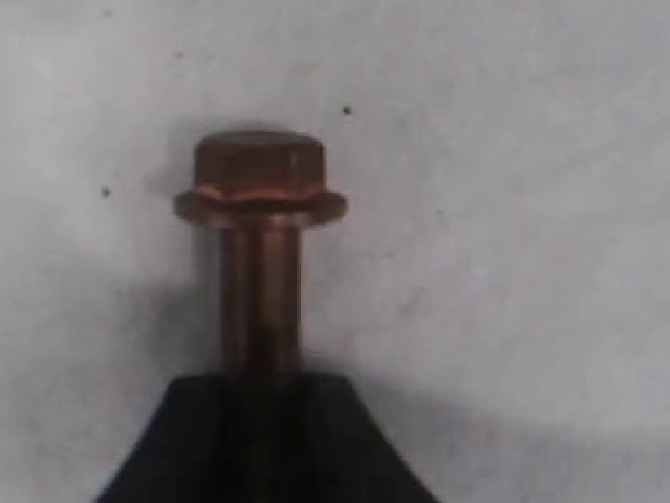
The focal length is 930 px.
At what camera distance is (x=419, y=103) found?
12.0cm

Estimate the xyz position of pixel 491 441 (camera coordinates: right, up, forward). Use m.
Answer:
(0.020, -0.025, 0.128)

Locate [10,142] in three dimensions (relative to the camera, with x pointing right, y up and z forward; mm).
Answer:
(-42, 14, 118)

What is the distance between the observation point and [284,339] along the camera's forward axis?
0.353ft

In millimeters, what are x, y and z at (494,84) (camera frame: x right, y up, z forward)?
(20, 21, 120)

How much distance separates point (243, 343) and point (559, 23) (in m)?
0.056

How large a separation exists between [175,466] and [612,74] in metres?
0.072

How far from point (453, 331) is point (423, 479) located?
0.020 meters

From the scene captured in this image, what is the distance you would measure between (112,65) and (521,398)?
0.226 ft

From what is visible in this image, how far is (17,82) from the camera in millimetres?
117

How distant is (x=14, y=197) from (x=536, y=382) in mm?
73

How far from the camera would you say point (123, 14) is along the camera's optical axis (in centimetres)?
11.6

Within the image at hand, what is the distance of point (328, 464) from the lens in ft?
0.311

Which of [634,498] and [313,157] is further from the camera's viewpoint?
[634,498]

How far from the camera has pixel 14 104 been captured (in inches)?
4.61

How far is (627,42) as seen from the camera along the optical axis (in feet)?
0.393

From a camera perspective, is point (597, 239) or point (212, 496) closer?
point (212, 496)

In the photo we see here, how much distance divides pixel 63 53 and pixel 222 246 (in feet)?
0.112

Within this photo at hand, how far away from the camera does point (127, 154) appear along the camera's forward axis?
0.119m

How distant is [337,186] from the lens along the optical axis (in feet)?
0.396
